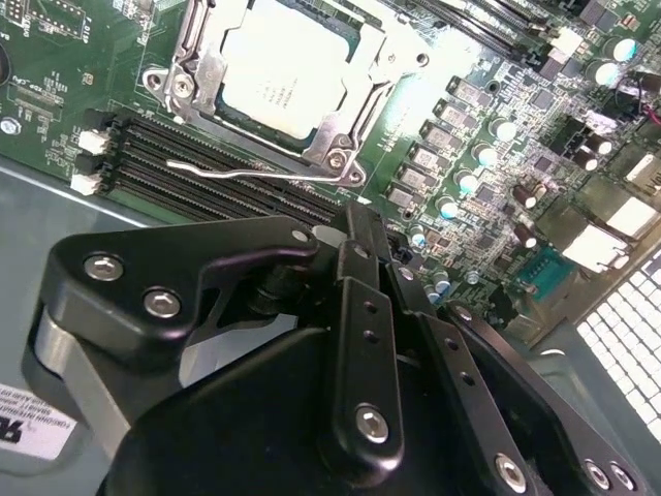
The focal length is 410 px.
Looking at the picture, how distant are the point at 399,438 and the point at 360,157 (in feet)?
0.47

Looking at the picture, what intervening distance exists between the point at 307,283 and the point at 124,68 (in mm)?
128

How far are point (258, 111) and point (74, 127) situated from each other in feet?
0.28

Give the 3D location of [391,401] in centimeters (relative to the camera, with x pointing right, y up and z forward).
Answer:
(1.1, -2.6, 6.9)

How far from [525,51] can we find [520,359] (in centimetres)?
11.7

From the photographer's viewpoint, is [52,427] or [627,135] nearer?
[52,427]

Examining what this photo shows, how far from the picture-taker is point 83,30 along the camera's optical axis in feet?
0.53

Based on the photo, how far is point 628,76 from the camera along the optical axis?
6.56 inches

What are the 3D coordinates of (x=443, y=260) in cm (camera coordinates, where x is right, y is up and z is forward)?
(6.0, -0.8, 21.5)

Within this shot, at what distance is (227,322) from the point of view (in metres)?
0.10

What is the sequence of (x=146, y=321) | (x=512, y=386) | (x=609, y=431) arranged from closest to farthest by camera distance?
(x=146, y=321) < (x=512, y=386) < (x=609, y=431)

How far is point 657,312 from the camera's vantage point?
0.516ft

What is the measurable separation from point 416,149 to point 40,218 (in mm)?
164

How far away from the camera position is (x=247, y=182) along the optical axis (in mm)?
191

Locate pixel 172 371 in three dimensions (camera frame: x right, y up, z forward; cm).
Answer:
(-2.7, -2.2, 7.1)

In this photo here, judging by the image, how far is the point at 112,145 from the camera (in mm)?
170

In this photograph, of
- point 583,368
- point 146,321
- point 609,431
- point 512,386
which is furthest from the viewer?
point 583,368

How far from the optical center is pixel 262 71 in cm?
16.0

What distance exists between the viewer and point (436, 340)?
92mm

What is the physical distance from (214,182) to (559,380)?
0.17 m

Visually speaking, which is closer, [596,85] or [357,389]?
[357,389]

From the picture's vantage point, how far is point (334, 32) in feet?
0.50

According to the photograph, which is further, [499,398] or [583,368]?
[583,368]
